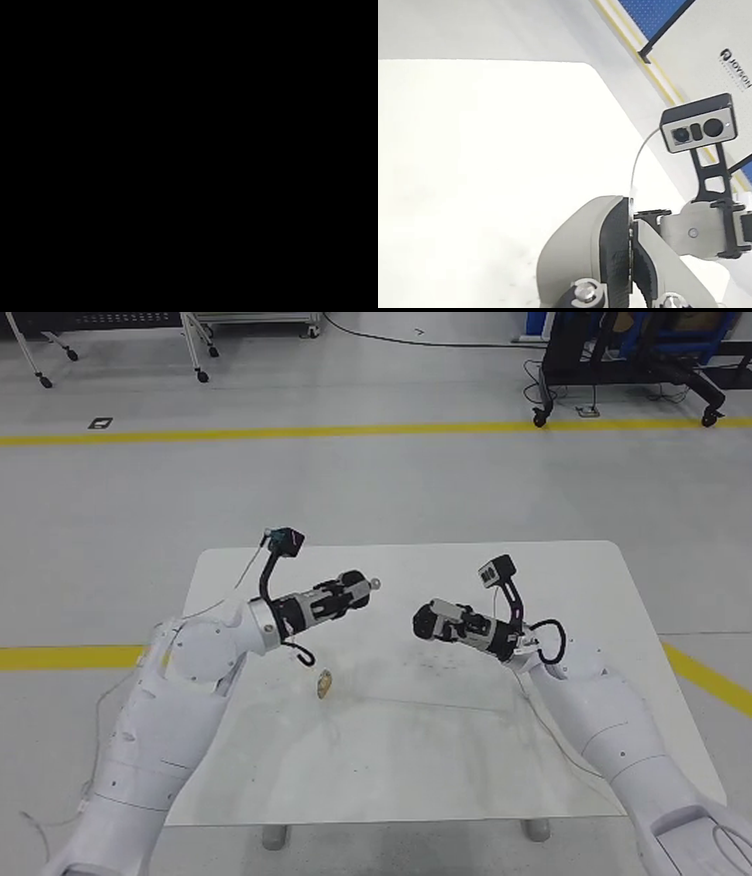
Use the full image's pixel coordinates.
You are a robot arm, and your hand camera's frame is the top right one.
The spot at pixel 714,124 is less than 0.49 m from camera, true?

Yep

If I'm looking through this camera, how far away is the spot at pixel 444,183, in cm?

About 37.3 cm from the camera.

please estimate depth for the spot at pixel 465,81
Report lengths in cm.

49.1 cm from the camera.

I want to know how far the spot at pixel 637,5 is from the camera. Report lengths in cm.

That's 302.8 cm.

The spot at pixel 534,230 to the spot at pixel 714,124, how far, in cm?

That's roughly 24.8 cm.

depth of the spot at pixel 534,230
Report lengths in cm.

40.4 cm, roughly.

